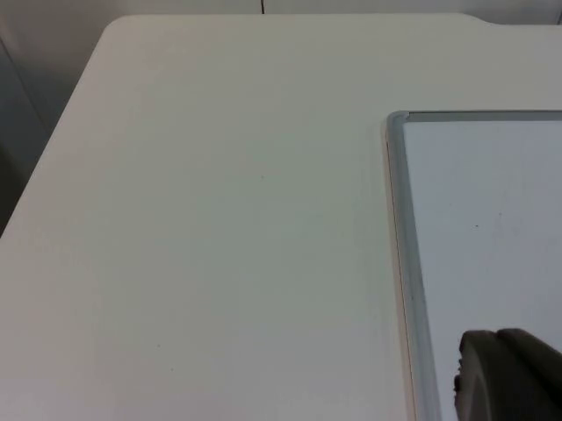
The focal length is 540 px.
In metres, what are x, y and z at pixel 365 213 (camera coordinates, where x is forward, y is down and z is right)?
(0.510, -0.006, 0.077)

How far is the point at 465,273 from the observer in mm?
463

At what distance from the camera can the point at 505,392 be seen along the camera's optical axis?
0.090 m

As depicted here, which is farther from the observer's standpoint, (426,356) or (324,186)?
(324,186)

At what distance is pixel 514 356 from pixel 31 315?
426 mm

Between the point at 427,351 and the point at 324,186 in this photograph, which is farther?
the point at 324,186

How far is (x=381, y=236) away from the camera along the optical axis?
49.2cm

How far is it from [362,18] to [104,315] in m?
0.524

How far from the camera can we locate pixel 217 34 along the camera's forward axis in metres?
0.721

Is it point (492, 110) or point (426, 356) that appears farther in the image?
point (492, 110)

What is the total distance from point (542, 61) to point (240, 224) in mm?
435

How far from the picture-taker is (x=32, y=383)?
406mm

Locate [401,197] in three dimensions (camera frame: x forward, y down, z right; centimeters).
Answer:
(52.1, -2.2, 11.3)

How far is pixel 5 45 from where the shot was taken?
802mm

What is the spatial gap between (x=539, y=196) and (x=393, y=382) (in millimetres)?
245

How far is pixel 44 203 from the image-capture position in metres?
0.527

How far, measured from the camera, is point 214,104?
0.624m
